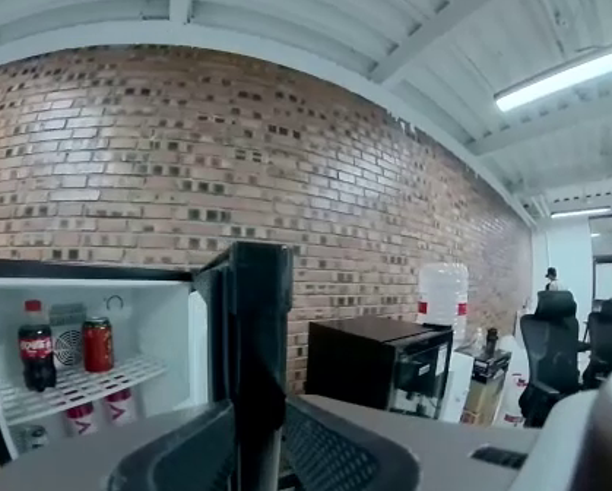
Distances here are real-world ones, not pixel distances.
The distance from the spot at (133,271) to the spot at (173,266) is 20.6 inches.
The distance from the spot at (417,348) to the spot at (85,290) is 35.1 inches.
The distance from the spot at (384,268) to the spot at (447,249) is 33.2 inches.
